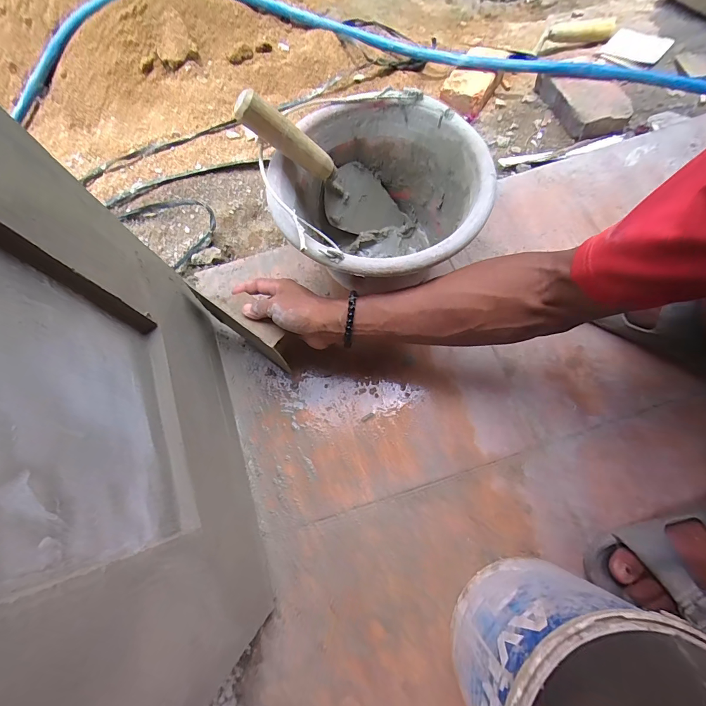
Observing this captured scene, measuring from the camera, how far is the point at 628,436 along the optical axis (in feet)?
1.480

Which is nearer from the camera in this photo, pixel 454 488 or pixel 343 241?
pixel 454 488

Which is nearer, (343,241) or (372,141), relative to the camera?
(372,141)

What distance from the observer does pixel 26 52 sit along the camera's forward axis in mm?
684

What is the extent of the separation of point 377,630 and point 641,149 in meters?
0.774

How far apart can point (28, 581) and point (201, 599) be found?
13.5 cm

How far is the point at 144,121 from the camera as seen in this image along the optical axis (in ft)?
2.142

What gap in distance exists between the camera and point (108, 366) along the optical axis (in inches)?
11.57

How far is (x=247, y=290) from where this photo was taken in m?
0.470

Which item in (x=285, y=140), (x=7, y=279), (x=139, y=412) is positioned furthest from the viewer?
(x=285, y=140)

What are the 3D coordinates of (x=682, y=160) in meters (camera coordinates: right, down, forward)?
(0.505, -0.295, 0.563)

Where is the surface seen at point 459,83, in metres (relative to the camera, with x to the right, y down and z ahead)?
(0.197, -0.497, 0.679)

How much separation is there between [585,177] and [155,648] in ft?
2.417

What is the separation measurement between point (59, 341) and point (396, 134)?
43.4cm

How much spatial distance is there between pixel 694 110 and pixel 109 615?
3.225 feet

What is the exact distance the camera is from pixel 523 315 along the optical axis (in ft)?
1.184

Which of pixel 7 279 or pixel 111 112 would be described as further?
pixel 111 112

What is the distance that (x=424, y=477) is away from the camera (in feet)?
1.485

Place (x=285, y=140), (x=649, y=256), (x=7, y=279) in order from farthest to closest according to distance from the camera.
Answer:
(x=285, y=140) > (x=649, y=256) > (x=7, y=279)

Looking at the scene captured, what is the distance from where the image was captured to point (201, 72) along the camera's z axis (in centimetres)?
65.7

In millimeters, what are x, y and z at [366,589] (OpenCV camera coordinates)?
(15, 266, 416)

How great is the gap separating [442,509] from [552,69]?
0.775 m

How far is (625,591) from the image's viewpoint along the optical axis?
15.36 inches
